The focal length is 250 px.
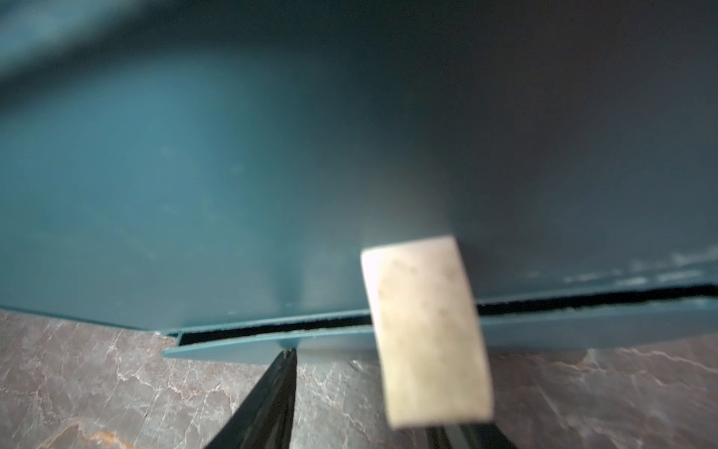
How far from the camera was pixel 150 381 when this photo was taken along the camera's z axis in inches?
6.62

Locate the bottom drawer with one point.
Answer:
(582,323)

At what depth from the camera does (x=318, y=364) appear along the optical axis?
0.143 meters

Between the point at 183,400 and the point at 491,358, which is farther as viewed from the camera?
the point at 183,400

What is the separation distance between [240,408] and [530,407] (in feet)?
0.394

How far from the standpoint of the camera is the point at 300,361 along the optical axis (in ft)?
0.426

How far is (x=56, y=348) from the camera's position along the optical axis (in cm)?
20.6

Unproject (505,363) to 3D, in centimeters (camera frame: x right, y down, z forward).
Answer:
(7.2, 6.3, 12.0)

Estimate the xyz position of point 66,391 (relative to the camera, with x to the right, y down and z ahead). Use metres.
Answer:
(-0.210, 0.116, 0.183)

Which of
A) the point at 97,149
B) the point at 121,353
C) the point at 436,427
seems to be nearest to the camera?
the point at 97,149

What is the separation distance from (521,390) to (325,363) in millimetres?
96

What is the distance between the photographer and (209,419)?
0.479 ft

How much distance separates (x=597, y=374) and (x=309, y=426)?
13.7 centimetres

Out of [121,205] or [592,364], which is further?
[592,364]

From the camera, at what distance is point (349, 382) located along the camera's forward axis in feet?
0.443

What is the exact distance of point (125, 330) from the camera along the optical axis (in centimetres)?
19.5

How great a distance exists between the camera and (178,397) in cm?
15.8

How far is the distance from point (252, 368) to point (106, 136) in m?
0.159
